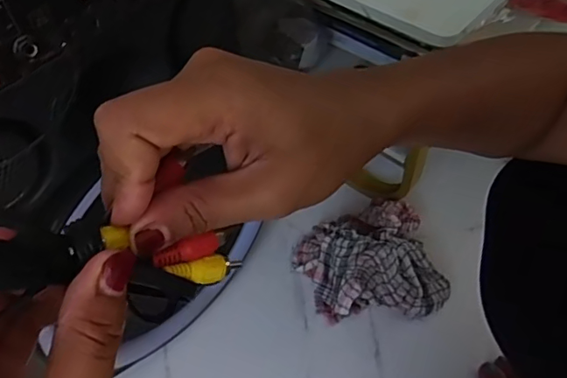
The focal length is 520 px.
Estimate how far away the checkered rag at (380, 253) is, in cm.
69.4
